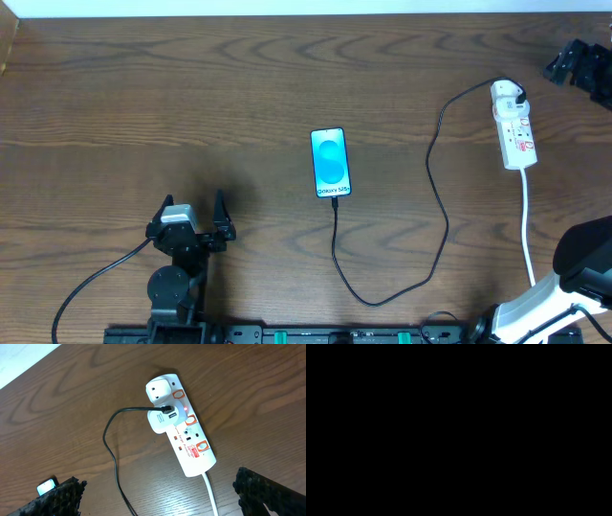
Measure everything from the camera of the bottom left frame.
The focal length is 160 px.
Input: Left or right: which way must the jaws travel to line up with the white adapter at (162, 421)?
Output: right
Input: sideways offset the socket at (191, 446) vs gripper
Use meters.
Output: 0.075 meters to the right
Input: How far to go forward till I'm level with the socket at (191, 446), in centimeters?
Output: ~18.5 centimeters
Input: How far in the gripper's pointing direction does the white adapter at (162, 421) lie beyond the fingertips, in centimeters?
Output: ~18.5 centimeters
